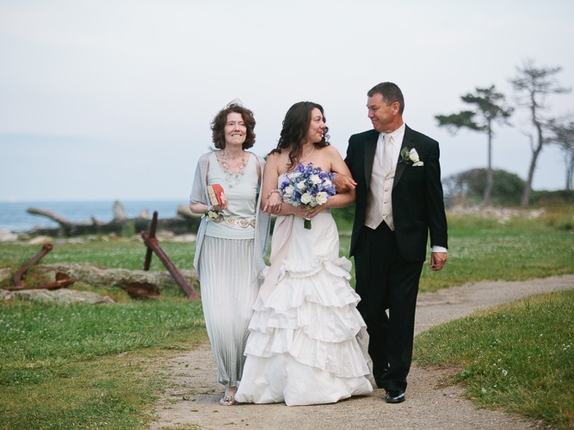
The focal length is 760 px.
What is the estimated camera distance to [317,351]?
7100 mm

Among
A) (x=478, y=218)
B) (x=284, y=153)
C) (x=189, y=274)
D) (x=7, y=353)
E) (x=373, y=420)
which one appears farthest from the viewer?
(x=478, y=218)

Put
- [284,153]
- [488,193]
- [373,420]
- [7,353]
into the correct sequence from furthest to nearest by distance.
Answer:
[488,193] > [7,353] > [284,153] > [373,420]

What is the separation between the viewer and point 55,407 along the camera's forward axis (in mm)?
6961

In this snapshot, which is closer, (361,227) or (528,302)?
(361,227)

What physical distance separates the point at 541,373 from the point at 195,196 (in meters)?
3.81

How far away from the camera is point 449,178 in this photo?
2484 inches

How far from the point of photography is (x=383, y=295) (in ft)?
24.5

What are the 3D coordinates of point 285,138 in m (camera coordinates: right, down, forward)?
(-0.02, -0.76, 7.65)

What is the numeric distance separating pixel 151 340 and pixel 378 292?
4547mm

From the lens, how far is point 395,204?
729cm

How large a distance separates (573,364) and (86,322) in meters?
7.65

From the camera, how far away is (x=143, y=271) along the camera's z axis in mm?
16774

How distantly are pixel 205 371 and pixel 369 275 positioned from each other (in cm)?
279

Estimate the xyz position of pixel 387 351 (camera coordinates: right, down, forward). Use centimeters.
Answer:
(96, 130, 731)

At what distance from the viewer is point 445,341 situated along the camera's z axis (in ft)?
30.1

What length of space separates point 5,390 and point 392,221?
4.33 m

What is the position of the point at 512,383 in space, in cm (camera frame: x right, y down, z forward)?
(202, 152, 687)

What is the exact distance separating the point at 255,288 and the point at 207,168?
1342mm

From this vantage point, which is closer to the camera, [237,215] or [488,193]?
[237,215]

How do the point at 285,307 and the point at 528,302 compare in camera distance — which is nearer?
the point at 285,307

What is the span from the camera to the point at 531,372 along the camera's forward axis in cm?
703

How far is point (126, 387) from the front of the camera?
7.91m
